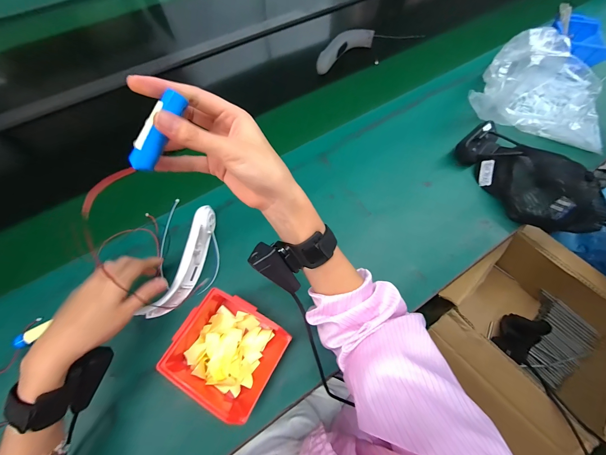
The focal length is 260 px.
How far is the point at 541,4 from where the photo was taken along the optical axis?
0.886 m

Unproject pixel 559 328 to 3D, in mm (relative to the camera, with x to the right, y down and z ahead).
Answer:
(628, 247, 630)

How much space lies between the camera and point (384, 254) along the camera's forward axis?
0.501 meters

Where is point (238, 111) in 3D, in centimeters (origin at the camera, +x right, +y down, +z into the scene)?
(-6.0, -10.7, 23.8)

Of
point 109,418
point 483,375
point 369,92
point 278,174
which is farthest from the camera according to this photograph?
point 369,92

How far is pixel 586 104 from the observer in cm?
59.3

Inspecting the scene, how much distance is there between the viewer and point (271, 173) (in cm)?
23.7

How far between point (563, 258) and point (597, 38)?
0.590 m

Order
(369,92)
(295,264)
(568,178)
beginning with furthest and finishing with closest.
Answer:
(369,92) → (568,178) → (295,264)

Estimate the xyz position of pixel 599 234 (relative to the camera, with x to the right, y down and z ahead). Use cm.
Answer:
(77.6, 1.8, 67.3)

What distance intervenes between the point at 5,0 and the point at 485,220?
171.2 centimetres

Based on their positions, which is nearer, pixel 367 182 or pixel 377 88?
pixel 367 182

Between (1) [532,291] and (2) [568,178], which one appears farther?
(1) [532,291]

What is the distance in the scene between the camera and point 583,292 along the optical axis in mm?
634

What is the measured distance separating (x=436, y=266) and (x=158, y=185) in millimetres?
764

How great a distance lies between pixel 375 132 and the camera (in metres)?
0.589

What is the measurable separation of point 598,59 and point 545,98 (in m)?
0.162

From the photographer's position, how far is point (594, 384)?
535mm

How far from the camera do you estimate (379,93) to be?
754 millimetres

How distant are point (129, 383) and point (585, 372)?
35.75 inches

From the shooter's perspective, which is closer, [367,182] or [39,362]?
[39,362]

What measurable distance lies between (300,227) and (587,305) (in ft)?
2.632

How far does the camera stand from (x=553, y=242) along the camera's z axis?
0.606m
